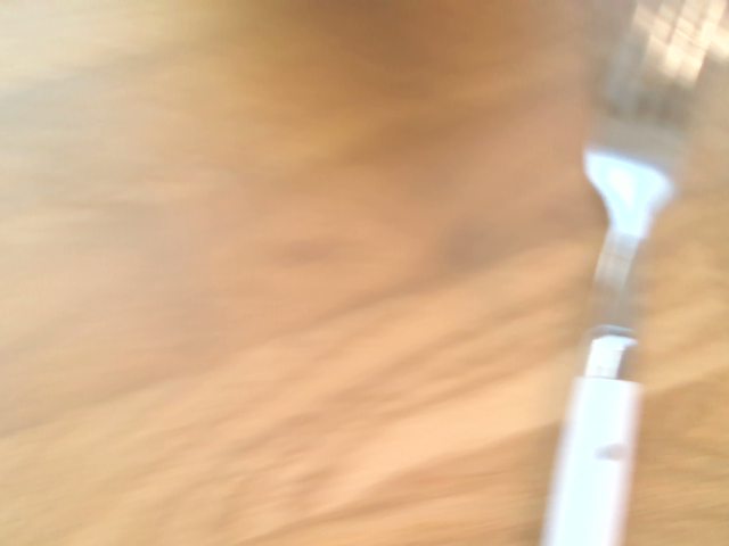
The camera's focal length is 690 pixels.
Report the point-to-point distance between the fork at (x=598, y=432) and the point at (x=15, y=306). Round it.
6 inches
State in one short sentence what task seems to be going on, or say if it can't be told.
The task can't be told for sure, but the blur suggests the camera is moving near a fork.
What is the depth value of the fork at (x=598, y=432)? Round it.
7 inches
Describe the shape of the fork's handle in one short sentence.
The handle is long, narrow and fairly straight.
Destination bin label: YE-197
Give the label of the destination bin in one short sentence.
The destination bin label is YE-197.
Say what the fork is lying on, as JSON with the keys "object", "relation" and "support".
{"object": "fork", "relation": "on", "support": "wood-grain surface"}
